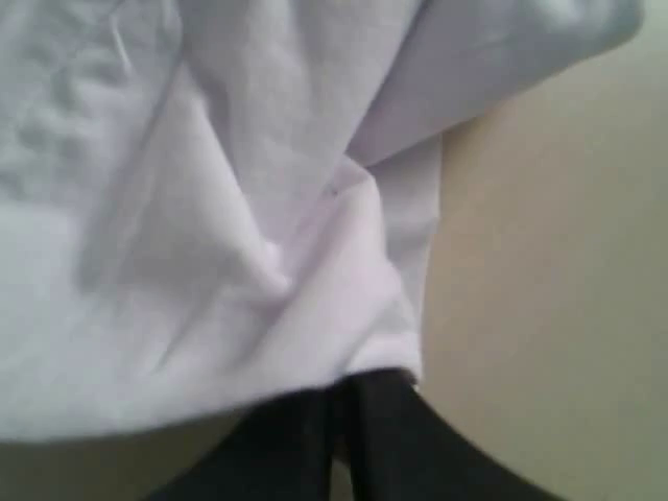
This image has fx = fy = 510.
Estimate the real-world distance between the spot at pixel x=557, y=277 and the spot at pixel x=633, y=371.
My estimate is 3.6 centimeters.
Tell me the distance from the camera to the spot at pixel x=633, y=371.
The depth is 15.7 centimeters.
From the camera, how far is the spot at pixel x=526, y=457?
Its depth is about 15.0 centimeters.
